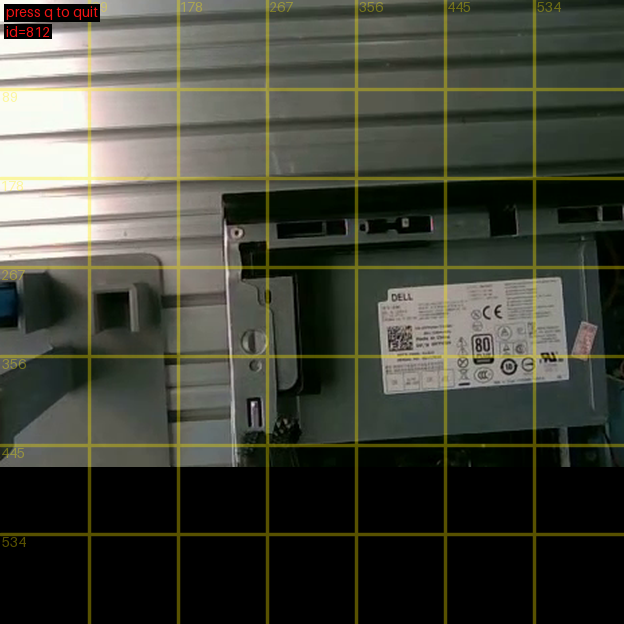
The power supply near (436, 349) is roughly 0.108 meters across.
